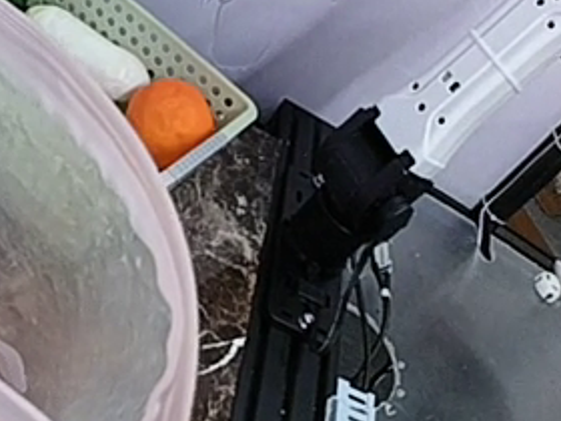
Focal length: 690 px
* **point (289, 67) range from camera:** 76.0 cm.
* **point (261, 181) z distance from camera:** 66.0 cm.
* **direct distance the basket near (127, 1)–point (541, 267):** 62.7 cm.
